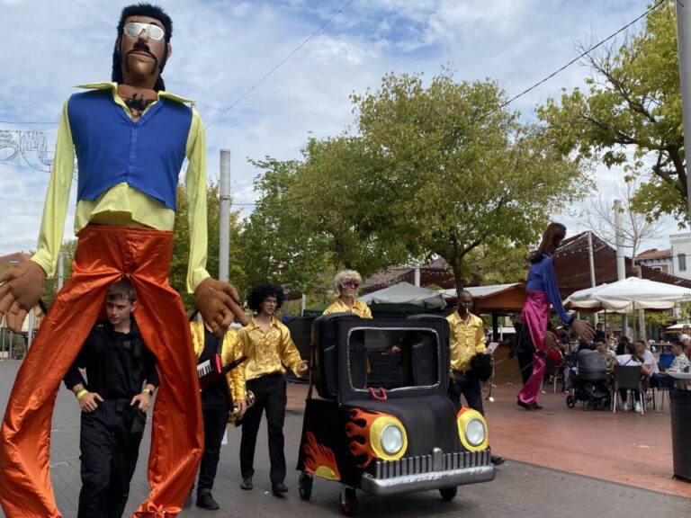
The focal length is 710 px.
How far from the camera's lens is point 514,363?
64.3 ft

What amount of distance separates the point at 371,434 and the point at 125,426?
1.95m

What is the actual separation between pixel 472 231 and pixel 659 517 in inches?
524

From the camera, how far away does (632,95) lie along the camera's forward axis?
13.2 metres

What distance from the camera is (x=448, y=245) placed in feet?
61.7

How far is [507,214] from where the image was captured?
18156 mm

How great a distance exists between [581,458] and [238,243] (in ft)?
56.8

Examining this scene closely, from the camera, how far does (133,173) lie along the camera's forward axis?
391 centimetres

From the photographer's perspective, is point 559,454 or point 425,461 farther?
point 559,454

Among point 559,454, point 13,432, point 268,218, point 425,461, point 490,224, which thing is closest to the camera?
point 13,432

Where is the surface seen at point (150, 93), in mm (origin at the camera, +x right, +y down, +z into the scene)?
(-1140, -966, 4148)

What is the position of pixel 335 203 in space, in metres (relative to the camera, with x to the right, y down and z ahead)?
(-0.30, -1.58, 20.25)

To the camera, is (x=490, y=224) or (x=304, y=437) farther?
(x=490, y=224)

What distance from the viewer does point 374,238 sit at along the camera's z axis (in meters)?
21.2

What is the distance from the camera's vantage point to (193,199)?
4285mm

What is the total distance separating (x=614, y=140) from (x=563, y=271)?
1448 cm

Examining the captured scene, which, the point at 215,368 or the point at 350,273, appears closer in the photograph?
the point at 215,368

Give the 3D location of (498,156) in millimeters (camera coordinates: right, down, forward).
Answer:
(3841, -2572, 17859)

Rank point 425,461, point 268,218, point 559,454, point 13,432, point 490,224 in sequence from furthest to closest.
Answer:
point 268,218 → point 490,224 → point 559,454 → point 425,461 → point 13,432

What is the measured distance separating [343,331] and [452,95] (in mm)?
13705

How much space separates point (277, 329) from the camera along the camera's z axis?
6668 mm

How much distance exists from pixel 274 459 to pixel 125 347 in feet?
9.48

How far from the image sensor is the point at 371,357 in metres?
7.24
